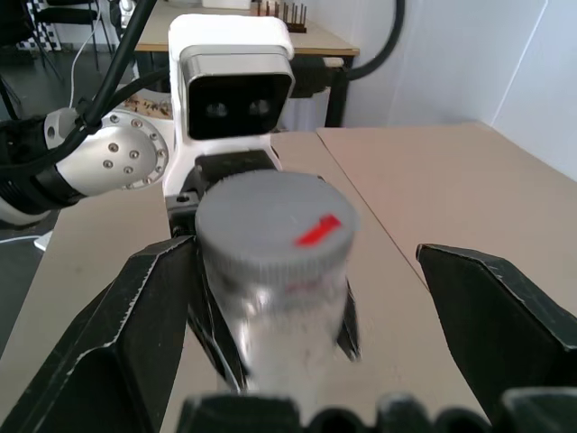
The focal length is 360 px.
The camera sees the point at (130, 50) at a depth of 14 centimetres.
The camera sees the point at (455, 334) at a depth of 8 centimetres.
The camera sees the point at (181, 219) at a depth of 15 centimetres.
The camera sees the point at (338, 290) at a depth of 10 centimetres.
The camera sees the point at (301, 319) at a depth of 10 centimetres.
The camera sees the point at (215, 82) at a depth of 12 centimetres.
